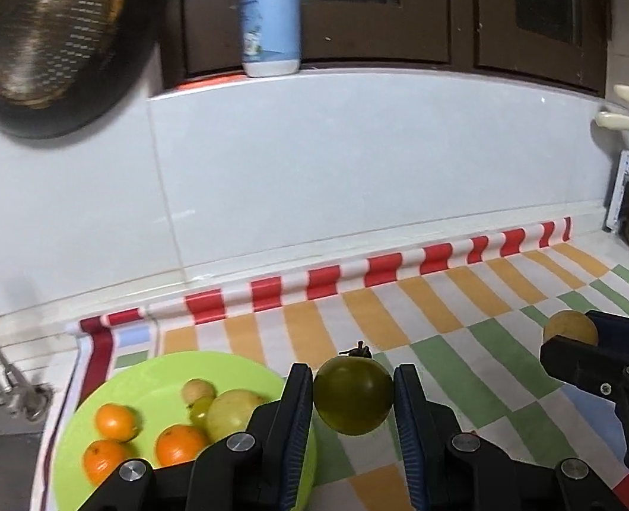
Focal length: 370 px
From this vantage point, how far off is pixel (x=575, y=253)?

Approximately 0.460 m

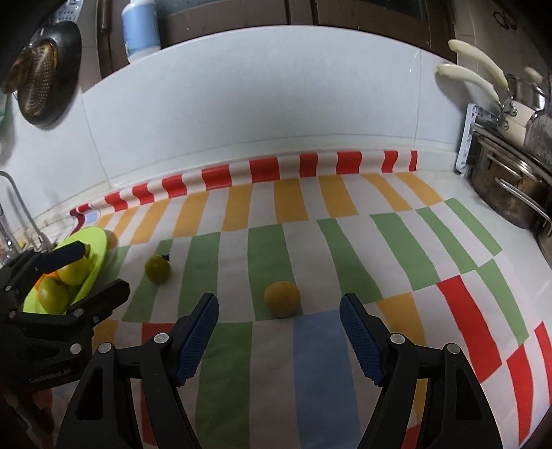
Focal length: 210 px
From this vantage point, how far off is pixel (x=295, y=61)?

Approximately 0.223 m

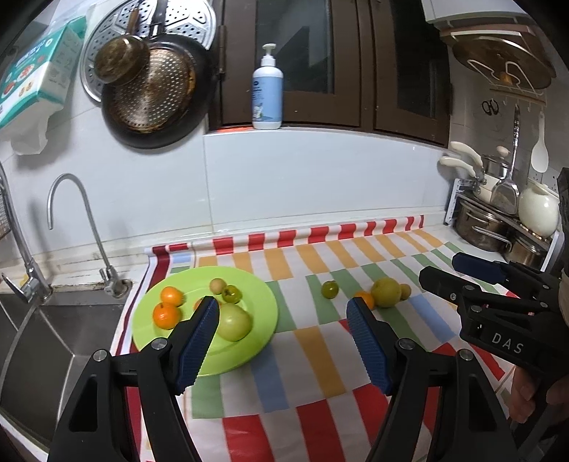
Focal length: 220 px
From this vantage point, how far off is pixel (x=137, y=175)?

Approximately 0.360 m

